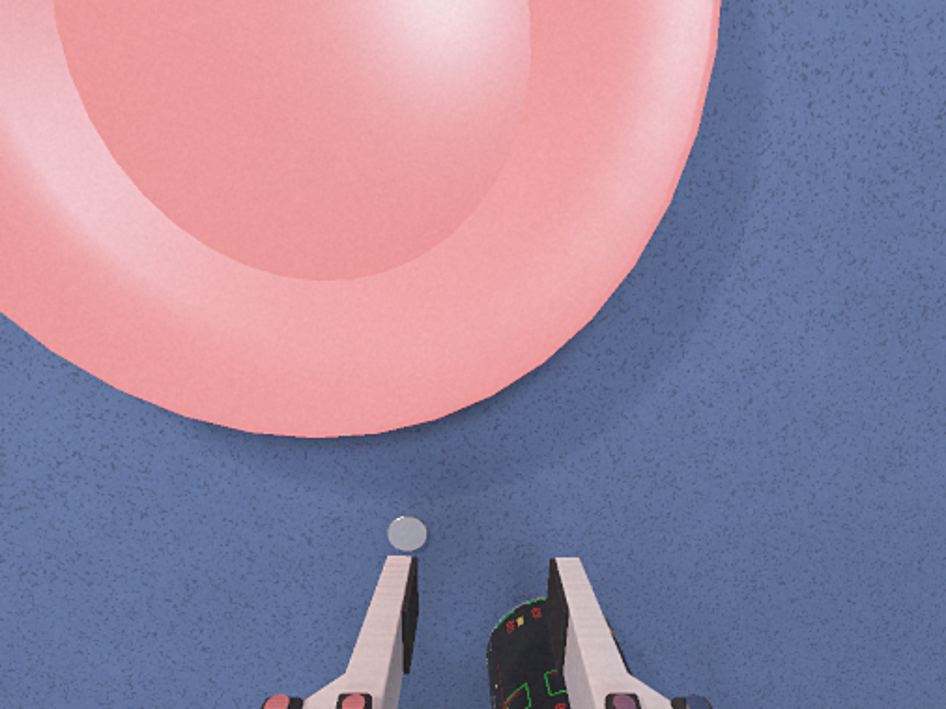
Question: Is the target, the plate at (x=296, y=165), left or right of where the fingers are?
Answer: left

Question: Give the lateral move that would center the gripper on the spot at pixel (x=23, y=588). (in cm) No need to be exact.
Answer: left 21 centimetres

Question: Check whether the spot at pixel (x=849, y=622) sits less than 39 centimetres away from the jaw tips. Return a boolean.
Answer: true

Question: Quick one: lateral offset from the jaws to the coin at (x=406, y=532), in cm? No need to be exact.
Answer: left 3 centimetres

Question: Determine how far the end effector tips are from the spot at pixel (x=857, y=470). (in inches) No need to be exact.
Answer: 8 inches

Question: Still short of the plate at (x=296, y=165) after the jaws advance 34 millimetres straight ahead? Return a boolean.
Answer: true

